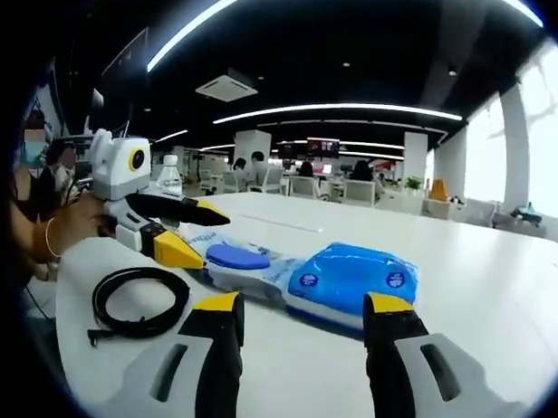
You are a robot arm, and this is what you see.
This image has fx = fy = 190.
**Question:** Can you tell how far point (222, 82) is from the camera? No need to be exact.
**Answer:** 281 cm

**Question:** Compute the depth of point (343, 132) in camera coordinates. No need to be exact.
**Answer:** 480 cm

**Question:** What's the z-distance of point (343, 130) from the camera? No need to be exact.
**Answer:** 478 cm

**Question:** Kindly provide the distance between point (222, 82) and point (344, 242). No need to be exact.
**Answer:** 354 cm

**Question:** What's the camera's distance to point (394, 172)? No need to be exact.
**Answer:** 448 cm

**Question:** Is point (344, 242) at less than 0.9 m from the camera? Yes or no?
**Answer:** yes

